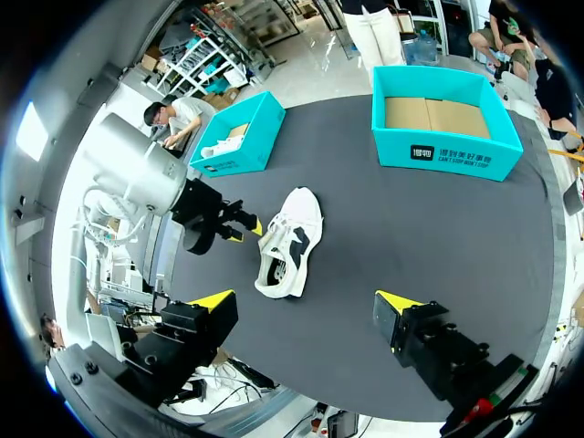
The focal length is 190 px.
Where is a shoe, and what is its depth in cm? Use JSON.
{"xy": [288, 241], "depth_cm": 42.4}
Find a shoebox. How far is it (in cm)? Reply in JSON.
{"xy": [260, 111], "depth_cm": 58.5}
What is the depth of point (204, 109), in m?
1.35
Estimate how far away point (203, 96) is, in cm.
305.1
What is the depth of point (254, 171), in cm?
67.4
